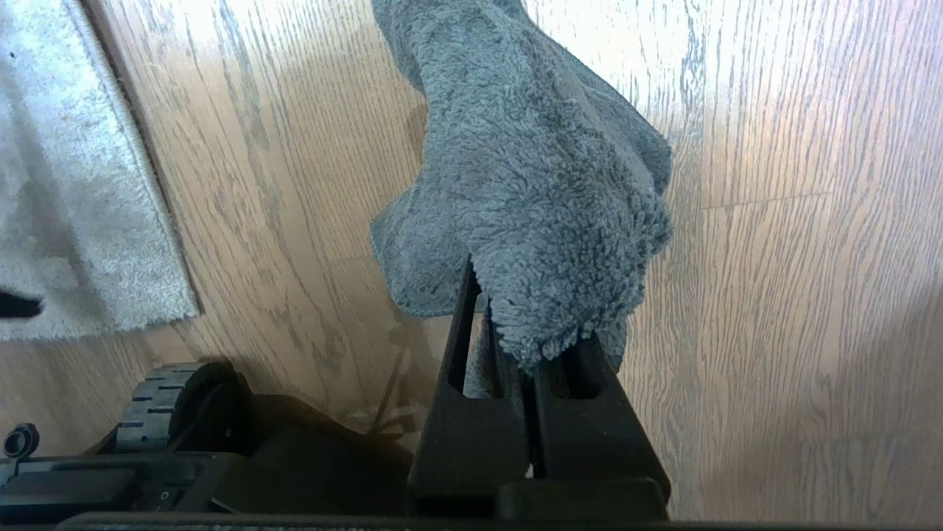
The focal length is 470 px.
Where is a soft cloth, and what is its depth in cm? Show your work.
Location: (90, 257)
Endpoints: (98, 43), (98, 332)
Size in the image = 332 - 43 = 289 px
True size ~ 28.3 cm
Depth = focal length * true size / size in the image = 470 * 28.3 / 289 = 46.0 cm
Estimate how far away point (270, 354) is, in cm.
53.1
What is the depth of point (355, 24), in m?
0.41
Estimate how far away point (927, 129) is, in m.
0.44
